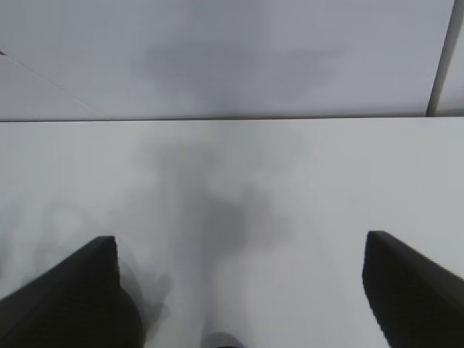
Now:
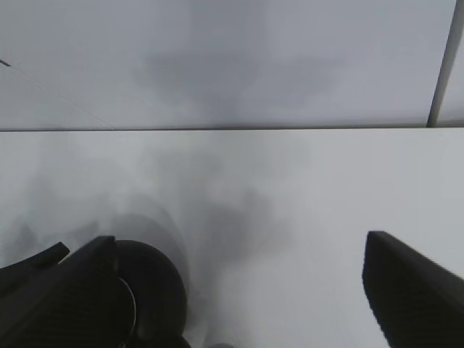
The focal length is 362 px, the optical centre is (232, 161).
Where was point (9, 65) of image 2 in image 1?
[5, 54]
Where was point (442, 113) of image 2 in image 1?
[442, 101]
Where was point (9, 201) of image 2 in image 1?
[7, 193]
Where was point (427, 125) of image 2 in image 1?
[427, 114]
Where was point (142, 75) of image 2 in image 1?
[138, 64]
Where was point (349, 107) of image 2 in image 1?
[347, 97]
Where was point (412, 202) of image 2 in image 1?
[410, 192]
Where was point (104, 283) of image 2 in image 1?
on the gripper
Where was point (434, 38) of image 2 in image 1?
[435, 25]
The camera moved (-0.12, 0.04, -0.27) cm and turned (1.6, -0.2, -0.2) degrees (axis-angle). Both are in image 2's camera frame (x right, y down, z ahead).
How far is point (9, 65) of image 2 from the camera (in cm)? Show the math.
In image 1: (5, 54)
Lens distortion: small
With the camera's turn undone = (5, 54) rotated by (-1.6, 0.2, 0.2) degrees = (9, 64)
Shift in y = 64 - 65 = -1 px, too small to triangulate
Estimated depth ≈ 39.9 cm
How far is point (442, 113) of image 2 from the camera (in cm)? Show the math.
In image 1: (442, 101)
Lens distortion: small
With the camera's turn undone = (442, 101) rotated by (-1.6, 0.2, 0.2) degrees = (443, 112)
Shift in x = 443 - 442 = 1 px, too small to triangulate
Estimated depth ≈ 38.7 cm
